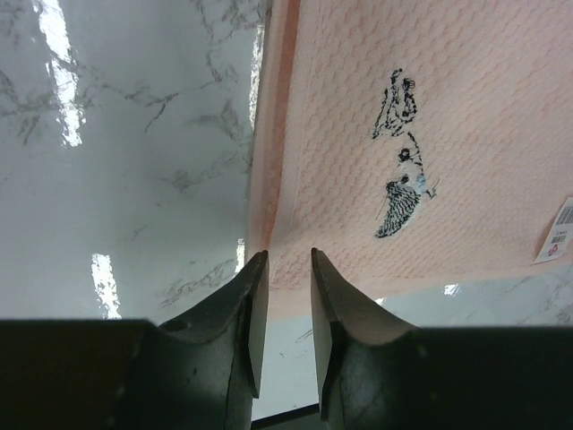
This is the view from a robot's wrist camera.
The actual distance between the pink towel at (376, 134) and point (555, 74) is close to 9.2 centimeters.
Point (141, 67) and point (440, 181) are 13.8 centimeters apart.
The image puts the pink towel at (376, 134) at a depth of 14.3 centimeters.
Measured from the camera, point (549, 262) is 25.6 centimeters away.
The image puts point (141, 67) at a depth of 10.6 centimeters.
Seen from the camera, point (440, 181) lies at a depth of 17.0 centimeters.
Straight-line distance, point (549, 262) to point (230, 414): 27.3 centimeters.
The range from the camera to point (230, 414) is 7.4 centimeters.
